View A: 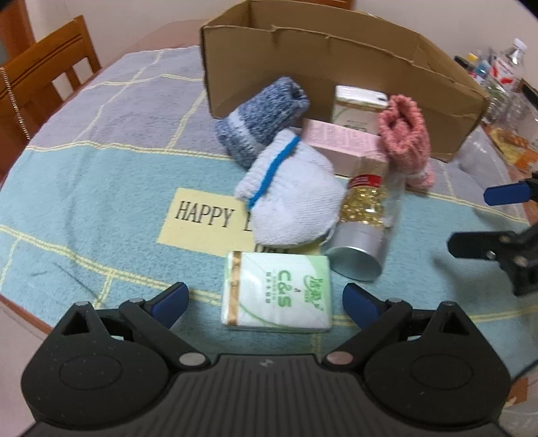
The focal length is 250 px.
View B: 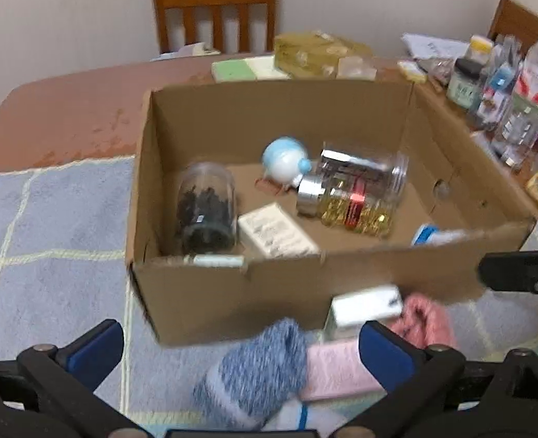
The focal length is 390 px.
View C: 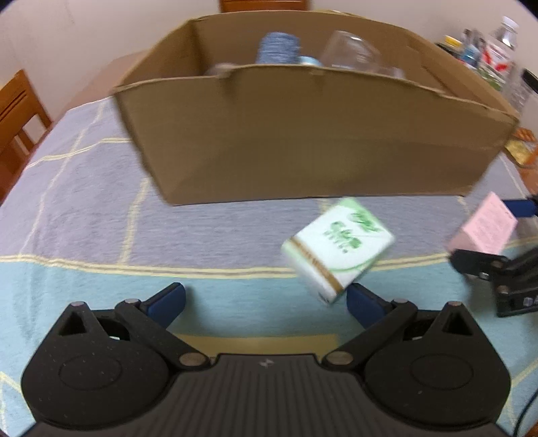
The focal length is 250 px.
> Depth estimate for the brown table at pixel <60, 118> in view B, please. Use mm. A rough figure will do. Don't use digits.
Five hundred sixteen millimetres
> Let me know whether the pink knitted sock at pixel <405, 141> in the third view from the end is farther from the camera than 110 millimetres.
Yes
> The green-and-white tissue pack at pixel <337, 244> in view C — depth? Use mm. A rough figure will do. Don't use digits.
One hundred forty-eight millimetres
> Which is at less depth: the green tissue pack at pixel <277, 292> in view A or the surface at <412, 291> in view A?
The green tissue pack at pixel <277, 292> in view A
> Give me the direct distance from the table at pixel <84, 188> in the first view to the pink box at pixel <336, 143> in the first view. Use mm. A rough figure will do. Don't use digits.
Two hundred thirty-nine millimetres
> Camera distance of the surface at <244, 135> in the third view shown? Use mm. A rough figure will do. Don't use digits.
One hundred thirty-nine millimetres
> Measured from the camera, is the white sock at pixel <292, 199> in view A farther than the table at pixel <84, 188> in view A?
No
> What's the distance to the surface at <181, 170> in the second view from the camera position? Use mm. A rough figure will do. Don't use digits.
Four hundred twenty millimetres
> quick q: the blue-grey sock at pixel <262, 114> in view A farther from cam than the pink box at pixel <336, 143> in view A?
No
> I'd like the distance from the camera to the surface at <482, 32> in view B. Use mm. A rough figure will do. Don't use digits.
One thousand two hundred seventy-three millimetres
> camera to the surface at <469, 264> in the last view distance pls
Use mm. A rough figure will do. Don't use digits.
One hundred thirty-six millimetres
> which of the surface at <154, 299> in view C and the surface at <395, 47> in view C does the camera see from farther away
The surface at <395, 47> in view C
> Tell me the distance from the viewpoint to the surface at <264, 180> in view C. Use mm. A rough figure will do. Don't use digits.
One hundred seventy-four millimetres
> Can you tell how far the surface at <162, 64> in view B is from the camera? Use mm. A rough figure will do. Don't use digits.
Six hundred forty-eight millimetres
